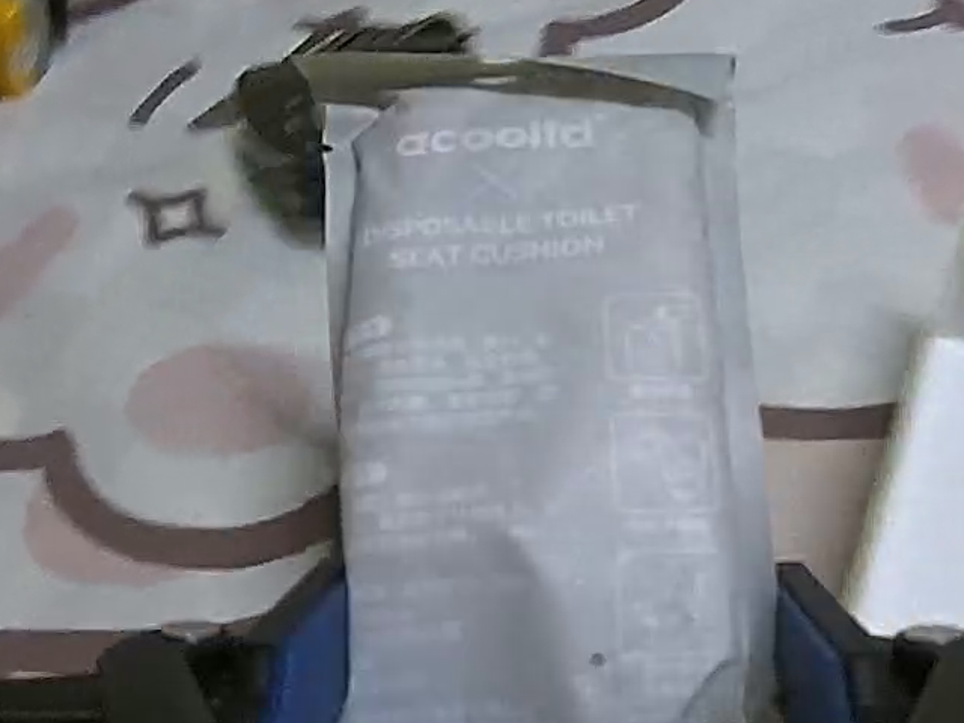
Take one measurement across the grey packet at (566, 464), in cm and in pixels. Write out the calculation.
Actual size ≈ 5.1 cm
Edges: (341, 463), (760, 465)
Size in pixels = √((760 − 341)² + (465 − 463)²) = 419 px
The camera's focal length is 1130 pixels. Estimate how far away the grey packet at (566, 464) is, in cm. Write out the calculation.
Distance = focal length × actual size ÷ size in pixels = 1130 × 5.1 ÷ 419 = 13.8 cm
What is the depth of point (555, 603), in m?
0.122
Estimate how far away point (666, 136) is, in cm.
15.5
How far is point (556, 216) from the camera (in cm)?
15.0
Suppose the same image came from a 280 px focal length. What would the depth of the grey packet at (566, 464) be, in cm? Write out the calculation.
Distance = focal length × actual size ÷ size in pixels = 280 × 5.1 ÷ 419 = 3.4 cm
